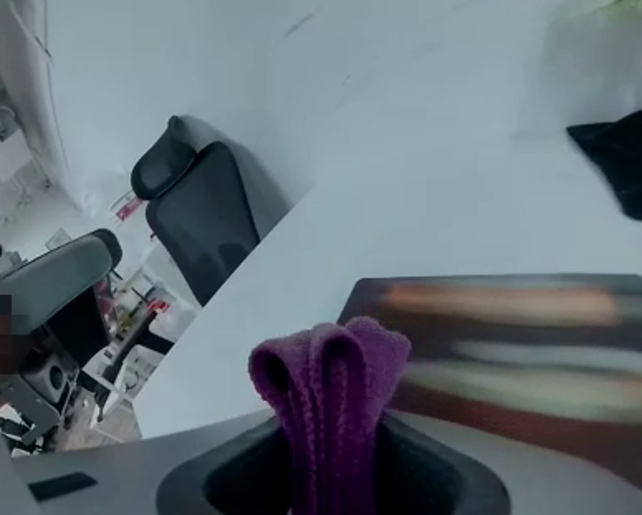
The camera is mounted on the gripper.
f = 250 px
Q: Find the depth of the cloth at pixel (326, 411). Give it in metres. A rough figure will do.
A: 0.08
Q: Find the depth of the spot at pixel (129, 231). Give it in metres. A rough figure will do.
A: 1.25
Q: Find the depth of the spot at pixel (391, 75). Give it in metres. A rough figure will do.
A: 0.37
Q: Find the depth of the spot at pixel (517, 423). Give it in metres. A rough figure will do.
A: 0.09
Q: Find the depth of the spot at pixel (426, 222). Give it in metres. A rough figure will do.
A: 0.28
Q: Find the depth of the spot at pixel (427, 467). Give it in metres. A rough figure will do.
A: 0.05
